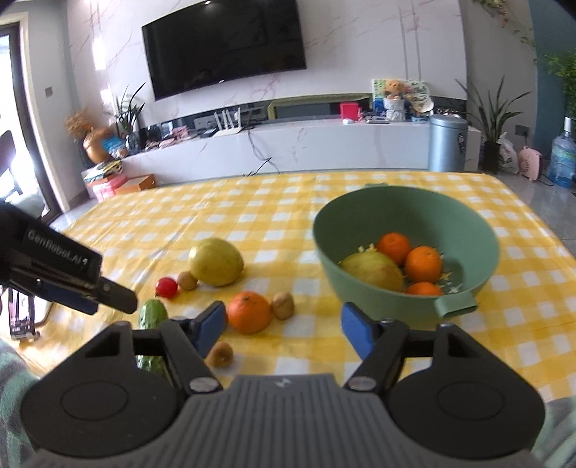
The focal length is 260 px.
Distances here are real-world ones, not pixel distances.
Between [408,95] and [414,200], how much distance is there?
5.528 ft

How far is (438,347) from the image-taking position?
0.228 ft

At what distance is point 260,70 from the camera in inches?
61.69

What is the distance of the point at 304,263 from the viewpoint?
1.135ft

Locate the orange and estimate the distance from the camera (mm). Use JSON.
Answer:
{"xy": [250, 311], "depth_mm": 253}

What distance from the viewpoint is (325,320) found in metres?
0.27

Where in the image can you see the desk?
[521,324]

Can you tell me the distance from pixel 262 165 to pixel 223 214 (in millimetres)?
1330

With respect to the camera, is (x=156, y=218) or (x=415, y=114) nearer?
(x=156, y=218)

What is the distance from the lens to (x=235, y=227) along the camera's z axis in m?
0.45

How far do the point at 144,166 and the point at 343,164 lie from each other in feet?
5.12

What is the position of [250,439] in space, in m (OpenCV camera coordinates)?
(-0.006, 0.036, 0.040)

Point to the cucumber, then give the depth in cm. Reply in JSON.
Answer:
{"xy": [153, 314], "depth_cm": 25.3}

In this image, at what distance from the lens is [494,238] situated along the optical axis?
210 mm

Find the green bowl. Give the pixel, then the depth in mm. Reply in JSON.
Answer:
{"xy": [464, 230], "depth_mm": 267}

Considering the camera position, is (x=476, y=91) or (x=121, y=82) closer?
(x=476, y=91)

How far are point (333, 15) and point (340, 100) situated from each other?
660mm

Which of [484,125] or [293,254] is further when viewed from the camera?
[484,125]

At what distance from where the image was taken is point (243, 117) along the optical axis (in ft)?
6.01

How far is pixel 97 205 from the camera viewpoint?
0.71 m

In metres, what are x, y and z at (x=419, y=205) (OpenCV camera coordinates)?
(0.175, -0.048, 0.314)
